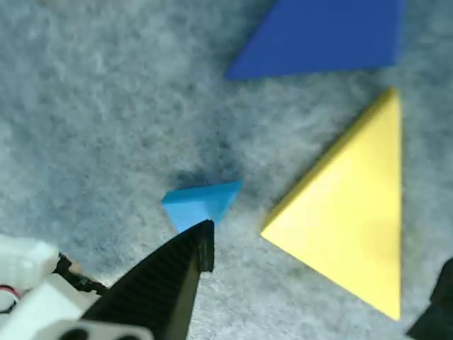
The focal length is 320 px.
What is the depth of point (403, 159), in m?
0.101
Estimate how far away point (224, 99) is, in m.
0.106
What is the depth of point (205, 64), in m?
0.102
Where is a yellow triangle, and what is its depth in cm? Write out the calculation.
Position in the image: (347, 220)
Edge pixels: (279, 203), (401, 204)
Apparent size = sqrt((401 - 279)^2 + (204 - 203)^2) = 122 px
Actual size: about 4.1 cm
Depth = focal length * actual size / apparent size = 320 * 4.1 / 122 = 10.8 cm
